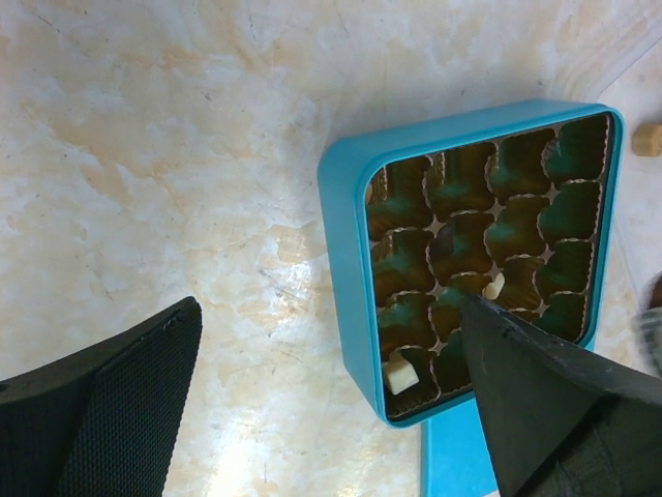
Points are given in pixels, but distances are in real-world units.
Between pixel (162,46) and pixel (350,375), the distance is 0.250 m.
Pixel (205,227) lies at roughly 0.259 m from the camera.
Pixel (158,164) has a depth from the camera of 0.238 m.
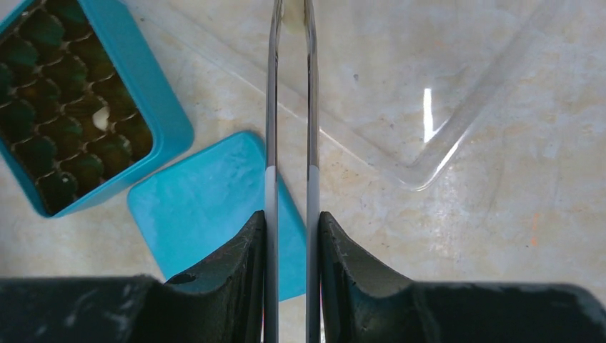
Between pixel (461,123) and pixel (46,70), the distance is 0.413 m.
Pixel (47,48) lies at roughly 0.307 m from the camera.
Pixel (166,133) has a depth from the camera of 0.289 m.
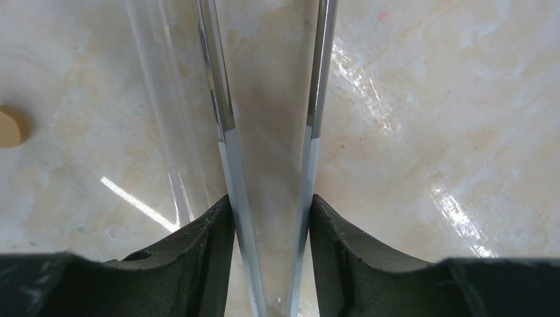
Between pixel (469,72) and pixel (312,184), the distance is 0.092 m.
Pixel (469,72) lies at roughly 0.132 m from the camera.
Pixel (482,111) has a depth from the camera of 0.139 m.
